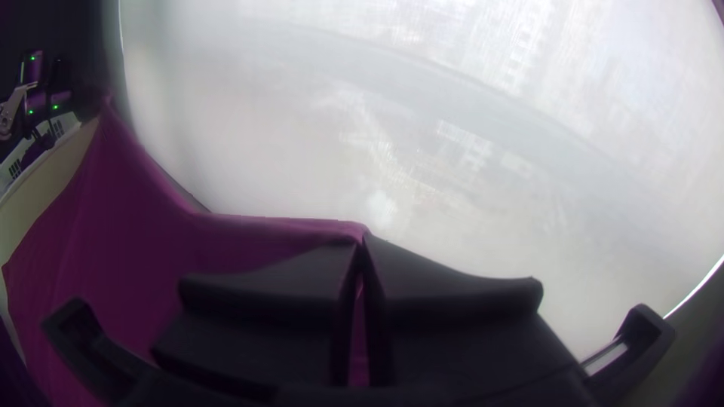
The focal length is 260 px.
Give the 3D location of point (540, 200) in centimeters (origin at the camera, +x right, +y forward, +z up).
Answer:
(24.9, 30.1, -4.0)

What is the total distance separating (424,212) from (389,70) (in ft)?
0.715

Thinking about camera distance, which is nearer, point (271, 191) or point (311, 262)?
point (311, 262)

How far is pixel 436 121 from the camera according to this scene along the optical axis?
12.93 inches

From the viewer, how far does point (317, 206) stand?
0.486m

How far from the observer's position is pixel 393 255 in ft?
0.228

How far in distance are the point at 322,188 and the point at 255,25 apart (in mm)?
317

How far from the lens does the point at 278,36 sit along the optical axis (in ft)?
1.178

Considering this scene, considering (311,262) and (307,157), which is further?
(307,157)

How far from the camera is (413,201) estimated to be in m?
0.396

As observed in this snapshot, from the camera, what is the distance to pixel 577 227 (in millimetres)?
281

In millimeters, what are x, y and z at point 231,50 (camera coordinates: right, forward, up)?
(-245, 402, 230)

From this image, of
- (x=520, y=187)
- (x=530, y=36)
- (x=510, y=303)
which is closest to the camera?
(x=510, y=303)

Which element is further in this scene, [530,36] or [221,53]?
[221,53]

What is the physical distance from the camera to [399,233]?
0.427m

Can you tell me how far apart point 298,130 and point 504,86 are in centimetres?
32.8

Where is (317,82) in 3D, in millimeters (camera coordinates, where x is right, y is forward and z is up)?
(-68, 370, 136)

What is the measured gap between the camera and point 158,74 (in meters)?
0.528

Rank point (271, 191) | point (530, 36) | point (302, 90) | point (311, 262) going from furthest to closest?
point (271, 191), point (302, 90), point (530, 36), point (311, 262)

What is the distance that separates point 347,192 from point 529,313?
410 mm

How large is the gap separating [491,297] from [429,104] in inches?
12.35

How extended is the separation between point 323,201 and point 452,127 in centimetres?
27.0

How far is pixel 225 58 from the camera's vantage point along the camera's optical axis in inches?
16.37
